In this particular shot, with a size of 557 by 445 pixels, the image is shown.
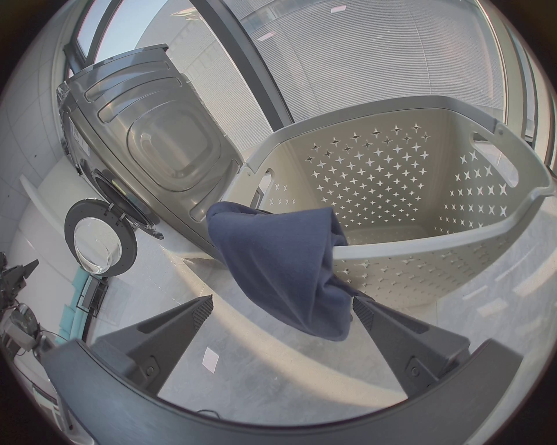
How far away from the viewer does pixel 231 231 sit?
4.70 inches

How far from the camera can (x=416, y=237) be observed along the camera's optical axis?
33.2 cm

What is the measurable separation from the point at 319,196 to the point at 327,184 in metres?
0.039

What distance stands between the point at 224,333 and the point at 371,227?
0.588 m

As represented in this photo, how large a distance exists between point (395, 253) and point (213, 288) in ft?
2.140

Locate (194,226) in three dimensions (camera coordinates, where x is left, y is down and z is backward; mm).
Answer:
(249, 15, -409)

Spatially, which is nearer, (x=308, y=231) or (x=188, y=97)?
(x=308, y=231)

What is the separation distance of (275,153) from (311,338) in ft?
1.439

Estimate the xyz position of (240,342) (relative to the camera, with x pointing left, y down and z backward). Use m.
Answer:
(0.117, 0.371, -0.376)

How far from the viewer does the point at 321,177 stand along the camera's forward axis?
0.332 metres

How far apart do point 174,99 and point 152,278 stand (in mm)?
1164

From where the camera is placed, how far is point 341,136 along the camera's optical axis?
252mm

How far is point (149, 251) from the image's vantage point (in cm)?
120.9

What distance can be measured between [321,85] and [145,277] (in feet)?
5.904

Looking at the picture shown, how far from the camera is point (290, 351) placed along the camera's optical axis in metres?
0.312

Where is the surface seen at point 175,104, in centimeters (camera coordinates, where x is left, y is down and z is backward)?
(32.3, -36.5, -33.3)

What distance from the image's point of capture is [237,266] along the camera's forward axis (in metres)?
0.129

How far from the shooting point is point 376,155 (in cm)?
25.5

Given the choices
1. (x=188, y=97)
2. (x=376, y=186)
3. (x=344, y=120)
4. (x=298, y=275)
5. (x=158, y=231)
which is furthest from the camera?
(x=158, y=231)

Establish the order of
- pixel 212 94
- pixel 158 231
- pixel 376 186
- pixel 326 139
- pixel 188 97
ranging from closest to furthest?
pixel 326 139, pixel 376 186, pixel 188 97, pixel 158 231, pixel 212 94

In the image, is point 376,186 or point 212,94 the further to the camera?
point 212,94

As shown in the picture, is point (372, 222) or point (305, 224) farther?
point (372, 222)

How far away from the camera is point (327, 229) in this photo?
0.326ft
